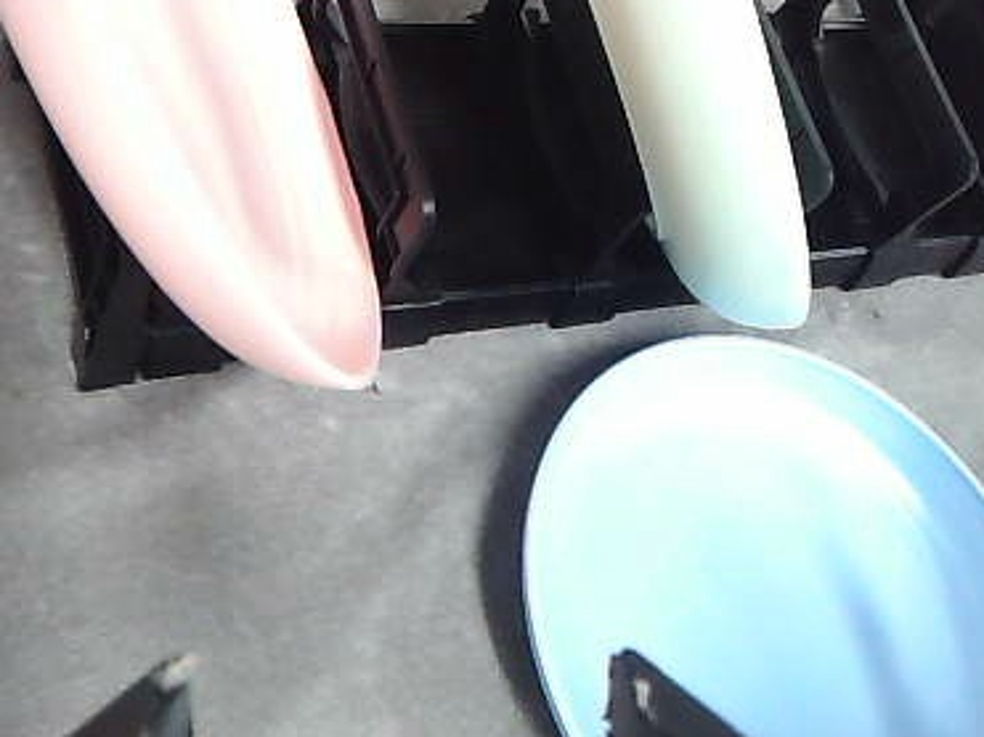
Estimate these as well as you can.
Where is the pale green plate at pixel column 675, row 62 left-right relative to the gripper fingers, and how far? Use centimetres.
Right by 6.6 cm
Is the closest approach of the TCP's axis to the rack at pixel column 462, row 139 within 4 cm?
Yes
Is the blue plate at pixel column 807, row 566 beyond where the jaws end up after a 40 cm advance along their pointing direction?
No
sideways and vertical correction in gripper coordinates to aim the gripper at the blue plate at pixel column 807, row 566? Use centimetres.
Right by 13.9 cm; down by 12.7 cm
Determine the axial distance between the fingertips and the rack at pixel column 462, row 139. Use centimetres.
32.0 cm
